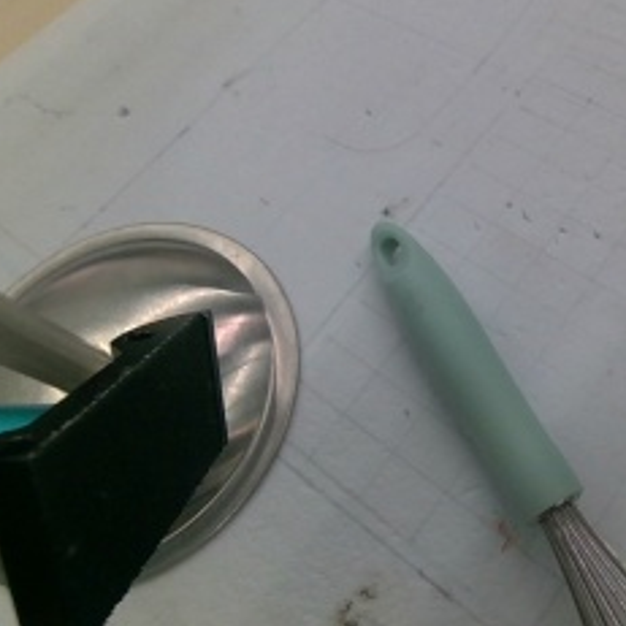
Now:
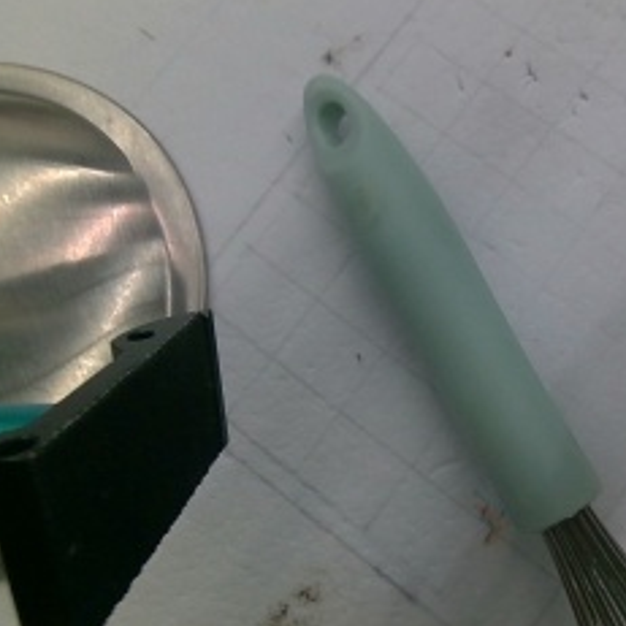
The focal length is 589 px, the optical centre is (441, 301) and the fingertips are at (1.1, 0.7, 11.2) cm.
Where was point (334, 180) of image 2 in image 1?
[391, 287]
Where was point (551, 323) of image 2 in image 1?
[546, 385]
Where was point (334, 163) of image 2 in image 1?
[391, 276]
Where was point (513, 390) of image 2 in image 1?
[515, 419]
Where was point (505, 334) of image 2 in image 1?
[510, 384]
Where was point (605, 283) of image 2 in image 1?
[584, 355]
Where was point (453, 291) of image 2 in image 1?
[473, 355]
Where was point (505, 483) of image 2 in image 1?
[512, 487]
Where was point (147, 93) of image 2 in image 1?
[263, 238]
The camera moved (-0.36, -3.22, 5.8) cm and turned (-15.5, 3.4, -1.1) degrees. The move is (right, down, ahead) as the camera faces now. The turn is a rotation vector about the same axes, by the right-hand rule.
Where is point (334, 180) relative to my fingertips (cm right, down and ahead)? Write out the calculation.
In image 1: (391, 287)
Lens distortion: small
Without the rotation = (391, 287) rotated by (15.5, -3.4, 1.1) degrees = (354, 120)
Disparity in y = 120 − 180 = -60 px
Pixels from centre = 120 − 301 = -181 px
Depth = (focal length × move down − pixels from centre × move ahead) / disparity = (589 × (-3.22) − (-181) × 5.8) / (-60) = (-1896.58 − (-1049.8)) / (-60) = -846.78 / (-60) = 14.1 cm
Right of the camera = (x − centre x) × depth / focal length = (334 − 441) × 14.1 / 589 = -2.6 cm
Down from the camera = (y − centre y) × depth / focal length = (180 − 301) × 14.1 / 589 = -2.9 cm
Offset = (right, down, depth) − fingertips = (-2.6, -2.9, 14.1) − (1.1, 0.7, 11.2) = (-3.7, -3.6, 2.9) cm
Is that point where the fingertips would close? no
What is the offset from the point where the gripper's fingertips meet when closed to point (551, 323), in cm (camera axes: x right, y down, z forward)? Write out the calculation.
In image 1: (546, 385)
Lens distortion: small
Without the rotation = (546, 385) rotated by (15.5, -3.4, 1.1) degrees = (510, 226)
Disparity in y = 226 − 323 = -97 px
Pixels from centre = 226 − 301 = -75 px
Depth = (focal length × move down − pixels from centre × move ahead) / disparity = (589 × (-3.22) − (-75) × 5.8) / (-97) = (-1896.58 − (-435)) / (-97) = -1461.58 / (-97) = 15.1 cm
Right of the camera = (x − centre x) × depth / focal length = (551 − 441) × 15.1 / 589 = 2.8 cm
Down from the camera = (y − centre y) × depth / focal length = (323 − 301) × 15.1 / 589 = 0.6 cm
Offset = (right, down, depth) − fingertips = (2.8, 0.6, 15.1) − (1.1, 0.7, 11.2) = (1.7, -0.1, 3.9) cm
Is that point where the fingertips would close? no
